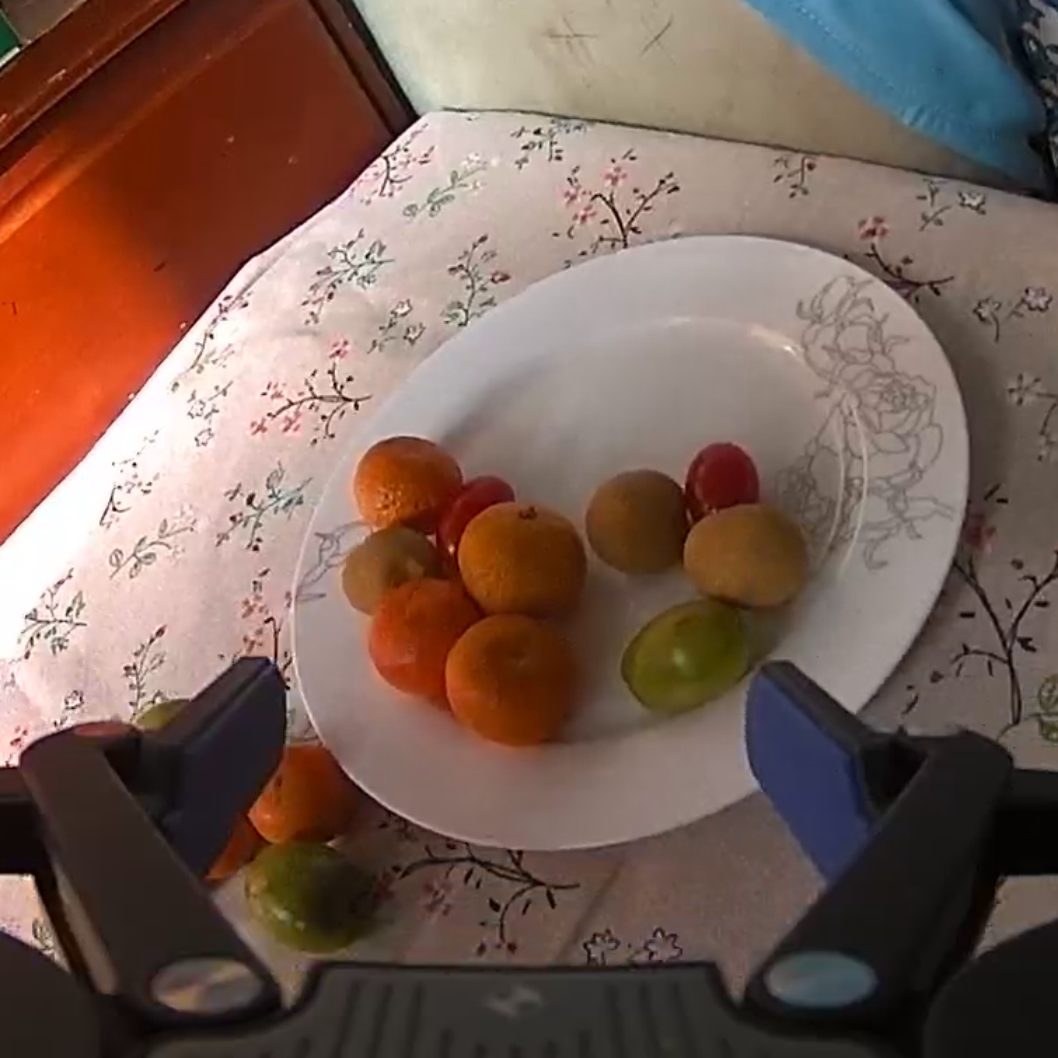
From the camera's angle, does the red tomato at pixel (723,474) head right if it's pushed away from the orange at pixel (513,677)?
Answer: Yes.
Suppose a robot labels objects in order along a horizontal pass, and the orange at pixel (513,677) gets a later label than the red tomato at pixel (723,474). Did it start at the left or right?
Answer: Right.
Treating the picture as a map oriented with north at the top, which is further south: the orange at pixel (513,677) or the red tomato at pixel (723,474)?
Answer: The orange.
